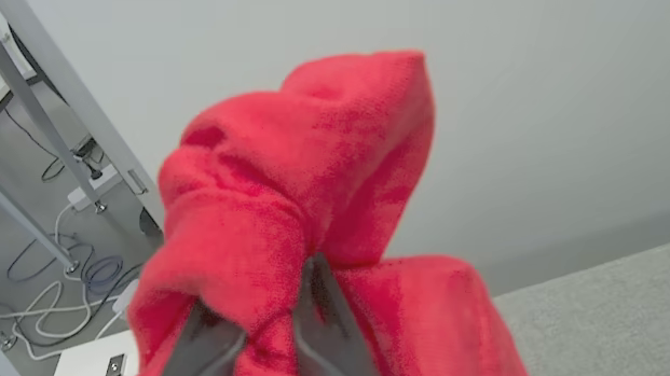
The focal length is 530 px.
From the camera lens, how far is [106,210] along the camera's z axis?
1.472m

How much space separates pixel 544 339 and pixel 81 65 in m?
0.455

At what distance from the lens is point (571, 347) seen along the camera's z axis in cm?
35.9

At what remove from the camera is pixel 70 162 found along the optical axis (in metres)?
1.390

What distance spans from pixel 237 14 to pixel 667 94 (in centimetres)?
41.2

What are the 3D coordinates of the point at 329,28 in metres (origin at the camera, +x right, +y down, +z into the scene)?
(-0.007, -0.142, 0.485)

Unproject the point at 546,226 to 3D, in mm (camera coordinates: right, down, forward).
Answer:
(241, 46, 652)

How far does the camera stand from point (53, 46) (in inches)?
18.48

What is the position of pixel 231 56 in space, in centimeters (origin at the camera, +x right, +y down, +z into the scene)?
(-9.7, -12.3, 49.1)

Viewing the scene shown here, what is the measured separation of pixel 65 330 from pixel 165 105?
85.0 centimetres

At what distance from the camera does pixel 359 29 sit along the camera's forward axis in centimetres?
48.8

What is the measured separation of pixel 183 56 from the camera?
48.7cm

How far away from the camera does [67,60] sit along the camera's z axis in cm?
47.8

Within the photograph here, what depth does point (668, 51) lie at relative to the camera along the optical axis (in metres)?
0.526

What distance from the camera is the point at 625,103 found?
557 millimetres
